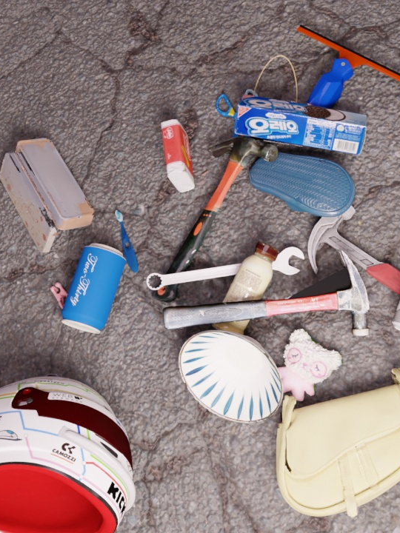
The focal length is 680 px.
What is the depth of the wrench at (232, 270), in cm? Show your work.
Opposite edges: (147, 287), (304, 257)
Real size parallel to the image plane ≈ 27.4 cm
Size in the image = sqrt((304 - 147)^2 + (287 - 257)^2) = 160 px
Distance from the camera = focal length * real size / size in the image = 680 * 27.4 / 160 = 116.5 cm
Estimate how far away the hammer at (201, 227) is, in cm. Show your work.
Opposite edges: (262, 141), (152, 294)
Real size parallel to the image plane ≈ 33.6 cm
Size in the image = sqrt((262 - 152)^2 + (294 - 141)^2) = 188 px
Distance from the camera = focal length * real size / size in the image = 680 * 33.6 / 188 = 121.5 cm
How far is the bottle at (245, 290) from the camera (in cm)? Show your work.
Opposite edges: (269, 245), (224, 330)
Real size parallel to the image plane ≈ 16.1 cm
Size in the image = sqrt((269 - 224)^2 + (330 - 245)^2) = 96 px
Distance from the camera = focal length * real size / size in the image = 680 * 16.1 / 96 = 114.0 cm
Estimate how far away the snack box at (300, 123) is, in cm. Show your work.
Opposite edges: (235, 113), (365, 135)
Real size parallel to the image plane ≈ 23.1 cm
Size in the image = sqrt((365 - 235)^2 + (135 - 113)^2) = 132 px
Distance from the camera = focal length * real size / size in the image = 680 * 23.1 / 132 = 119.0 cm
